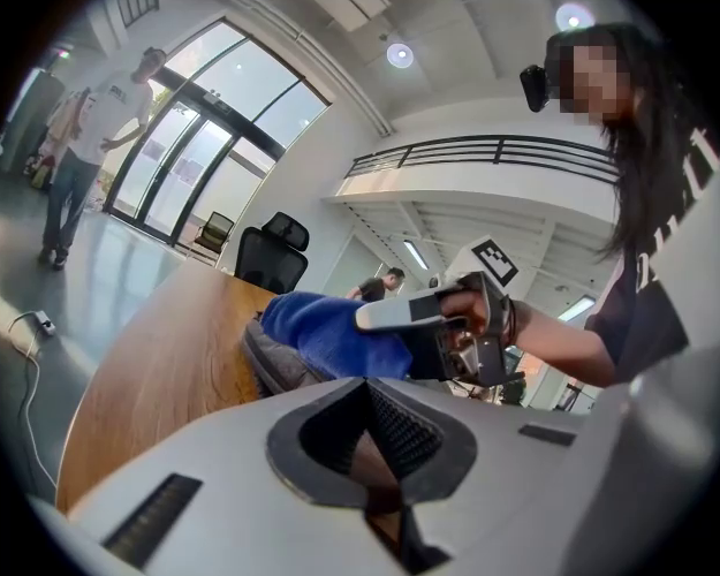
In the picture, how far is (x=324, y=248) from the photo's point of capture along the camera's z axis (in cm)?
397.7

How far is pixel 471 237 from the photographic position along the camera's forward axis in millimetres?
2520

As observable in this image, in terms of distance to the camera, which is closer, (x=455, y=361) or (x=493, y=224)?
(x=455, y=361)

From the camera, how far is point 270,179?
283.2 cm

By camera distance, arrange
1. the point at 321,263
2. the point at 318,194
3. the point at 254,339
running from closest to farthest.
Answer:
the point at 254,339 → the point at 318,194 → the point at 321,263

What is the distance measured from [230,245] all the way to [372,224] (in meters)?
3.17

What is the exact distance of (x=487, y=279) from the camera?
0.479ft

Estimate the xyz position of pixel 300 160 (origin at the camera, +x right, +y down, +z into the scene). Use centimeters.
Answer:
(-122.9, -260.1, 300.1)

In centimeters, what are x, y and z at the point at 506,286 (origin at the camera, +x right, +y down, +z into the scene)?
(14.8, -0.2, 14.4)

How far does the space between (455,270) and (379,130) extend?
16.740ft

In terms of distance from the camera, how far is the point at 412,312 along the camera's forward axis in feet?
0.49

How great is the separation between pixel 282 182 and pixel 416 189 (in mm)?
2603

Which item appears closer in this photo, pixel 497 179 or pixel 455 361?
pixel 455 361

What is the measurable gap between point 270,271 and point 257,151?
3380 millimetres

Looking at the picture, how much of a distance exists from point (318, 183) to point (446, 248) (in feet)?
9.95

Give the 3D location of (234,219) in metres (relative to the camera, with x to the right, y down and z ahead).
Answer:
(-2.465, -1.350, 2.877)

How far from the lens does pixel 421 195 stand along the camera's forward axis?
1.96 m

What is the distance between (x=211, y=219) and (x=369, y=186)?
2.85 meters

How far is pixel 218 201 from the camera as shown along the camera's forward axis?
259.2 centimetres

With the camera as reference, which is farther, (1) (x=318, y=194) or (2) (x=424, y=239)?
(1) (x=318, y=194)

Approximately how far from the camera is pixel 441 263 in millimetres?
3907

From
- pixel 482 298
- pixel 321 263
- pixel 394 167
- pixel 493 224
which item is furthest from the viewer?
pixel 321 263

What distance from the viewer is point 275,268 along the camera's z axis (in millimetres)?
1144
